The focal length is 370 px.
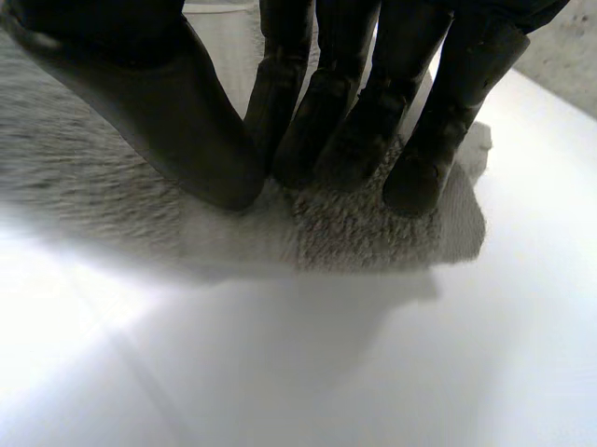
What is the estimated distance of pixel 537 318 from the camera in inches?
10.11

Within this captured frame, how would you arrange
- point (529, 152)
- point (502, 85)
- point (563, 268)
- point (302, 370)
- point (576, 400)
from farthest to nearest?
1. point (502, 85)
2. point (529, 152)
3. point (563, 268)
4. point (576, 400)
5. point (302, 370)

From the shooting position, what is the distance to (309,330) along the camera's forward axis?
186 millimetres

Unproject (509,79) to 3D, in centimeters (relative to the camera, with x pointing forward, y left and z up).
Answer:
(44.2, -26.0, 17.1)

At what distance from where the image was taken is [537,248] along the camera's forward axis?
0.964 feet

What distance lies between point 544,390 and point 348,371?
0.138 meters

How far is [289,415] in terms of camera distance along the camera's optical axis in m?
0.165

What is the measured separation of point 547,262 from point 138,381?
300 mm

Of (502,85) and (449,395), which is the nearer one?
(449,395)

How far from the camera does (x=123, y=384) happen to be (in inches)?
6.02

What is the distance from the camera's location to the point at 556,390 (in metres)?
0.228

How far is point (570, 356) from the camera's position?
0.246 meters

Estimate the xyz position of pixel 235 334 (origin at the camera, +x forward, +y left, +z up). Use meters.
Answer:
(0.175, 0.028, -0.055)

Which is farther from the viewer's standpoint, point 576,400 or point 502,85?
point 502,85

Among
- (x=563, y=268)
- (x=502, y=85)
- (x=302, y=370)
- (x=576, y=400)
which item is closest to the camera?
(x=302, y=370)

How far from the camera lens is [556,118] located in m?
0.410

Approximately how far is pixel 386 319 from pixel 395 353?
0.018 m

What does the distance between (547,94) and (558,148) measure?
107 mm

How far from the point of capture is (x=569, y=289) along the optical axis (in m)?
0.280

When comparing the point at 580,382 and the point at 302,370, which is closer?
the point at 302,370

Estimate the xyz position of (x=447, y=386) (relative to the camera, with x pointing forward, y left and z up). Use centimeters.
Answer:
(20.7, -8.6, -9.4)

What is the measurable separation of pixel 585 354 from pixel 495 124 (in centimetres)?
22.4

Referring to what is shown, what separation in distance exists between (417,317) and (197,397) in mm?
126
